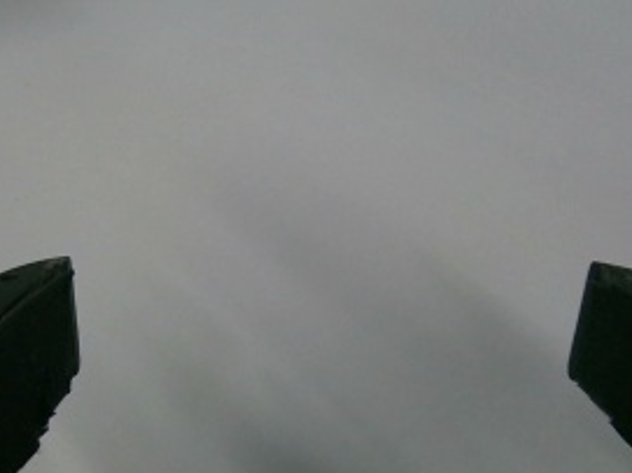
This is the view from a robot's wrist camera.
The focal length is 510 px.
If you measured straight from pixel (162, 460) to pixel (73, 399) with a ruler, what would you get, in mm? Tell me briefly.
33 mm or so.

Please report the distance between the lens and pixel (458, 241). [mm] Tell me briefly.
About 179 mm from the camera.

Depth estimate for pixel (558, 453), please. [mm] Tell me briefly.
Close to 139 mm.

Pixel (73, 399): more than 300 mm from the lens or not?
No

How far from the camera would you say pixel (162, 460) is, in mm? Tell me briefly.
135 mm, roughly.

